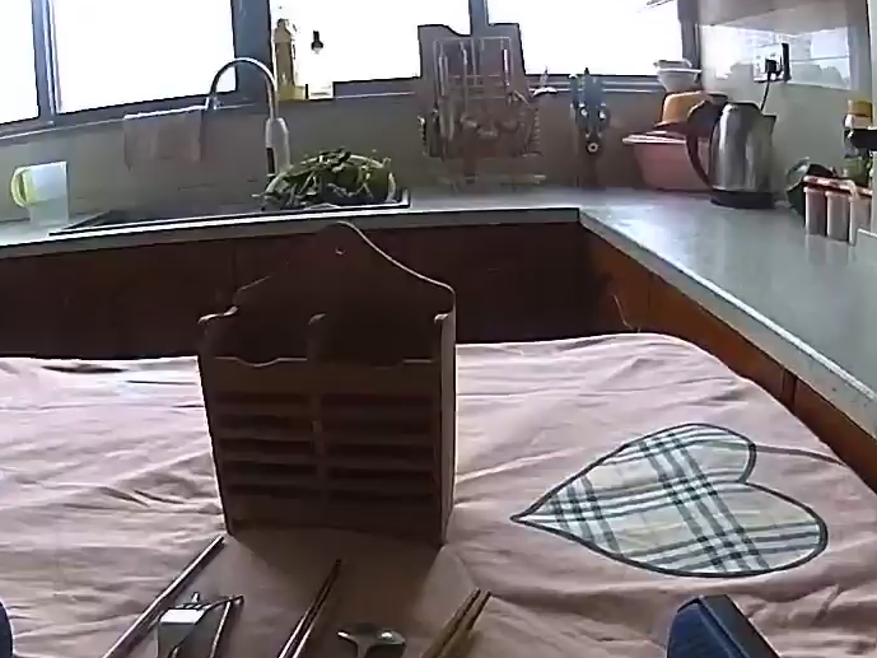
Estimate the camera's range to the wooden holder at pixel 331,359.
0.457 m
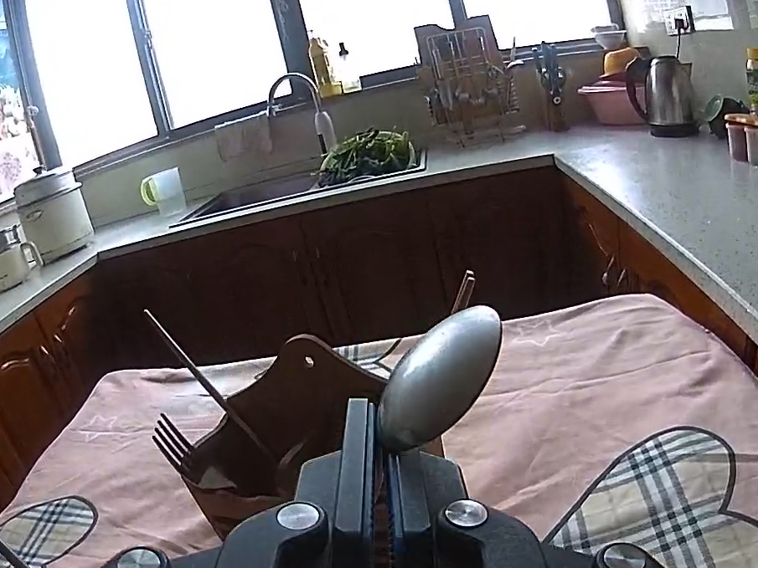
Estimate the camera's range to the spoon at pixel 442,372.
0.104 m
